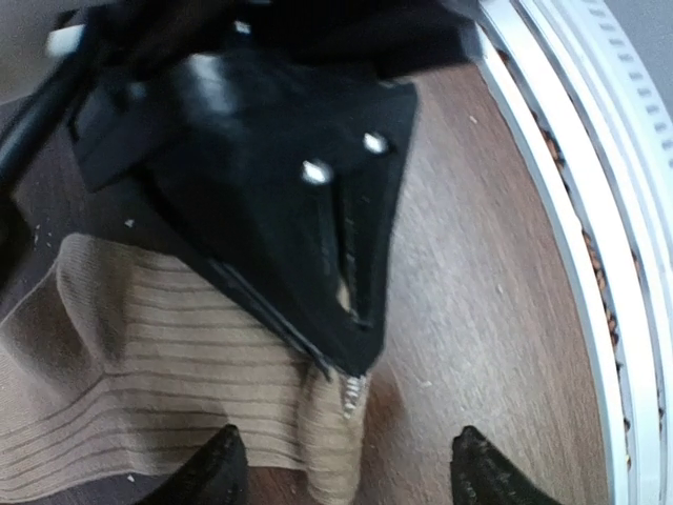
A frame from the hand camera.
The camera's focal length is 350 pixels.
Measured left/right from the fingertips, the tan ribbed knit sock @ (x=129, y=360) sits 8 cm left.
Looking down the gripper's axis, the fingertips are behind the tan ribbed knit sock @ (x=129, y=360) by 2 cm.
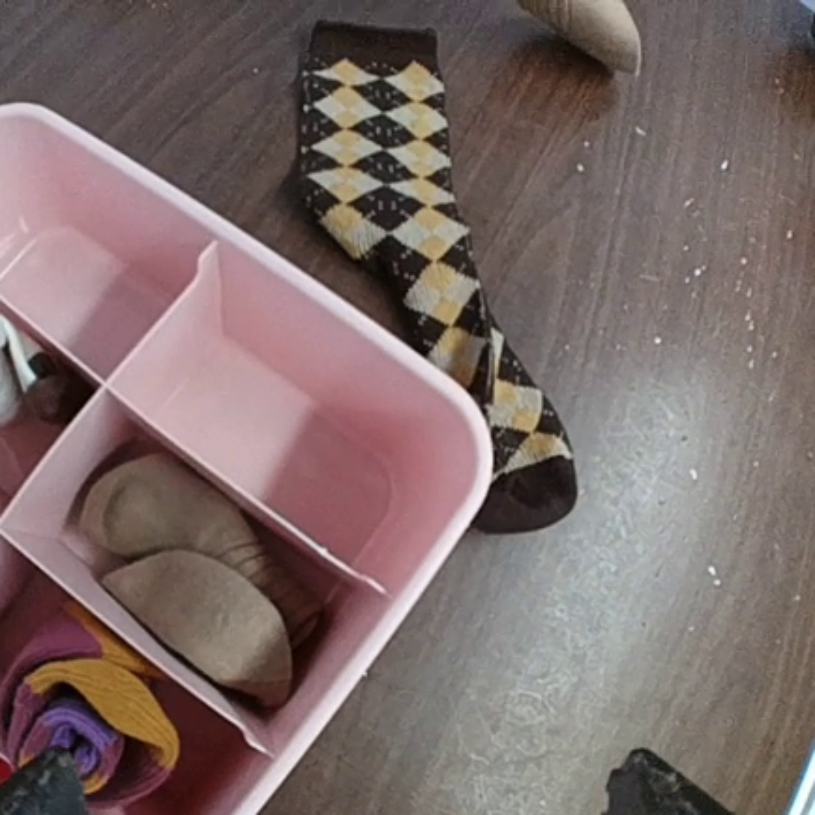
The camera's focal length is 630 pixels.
Measured left/right from the fingertips, the tan sock @ (x=150, y=504) sits 7 cm left.
Looking down the gripper's axis, the fingertips are behind the dark brown argyle sock @ (x=375, y=163) by 26 cm.
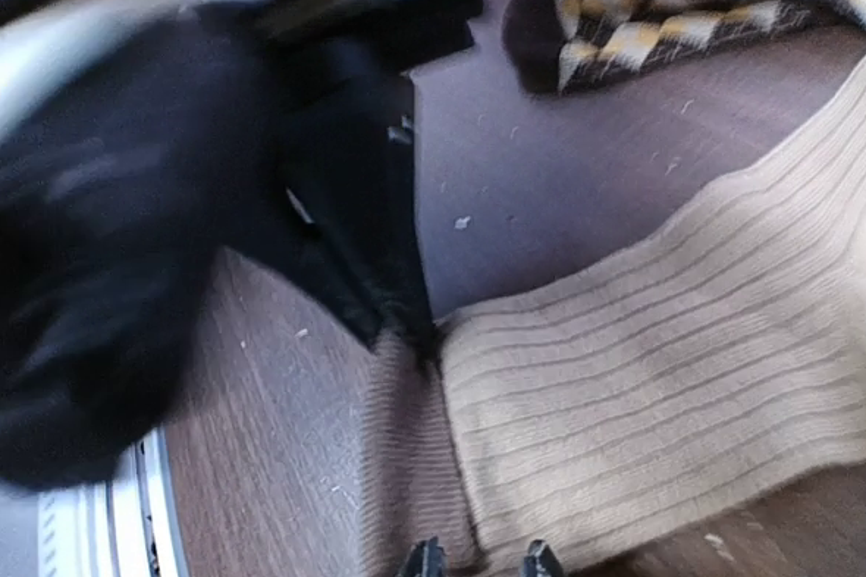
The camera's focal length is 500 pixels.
Measured left/right from the fingertips, the tan ribbed knit sock @ (x=747, y=350) sits 7 cm right.
Looking down the gripper's axis, the fingertips are behind the tan ribbed knit sock @ (x=747, y=350) by 3 cm.
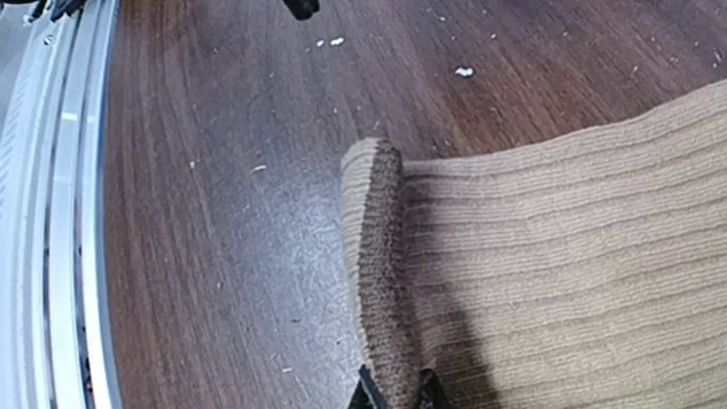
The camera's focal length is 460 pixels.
Measured left/right from the fingertips, the tan ribbed knit sock @ (x=603, y=284) sits 4 cm right.
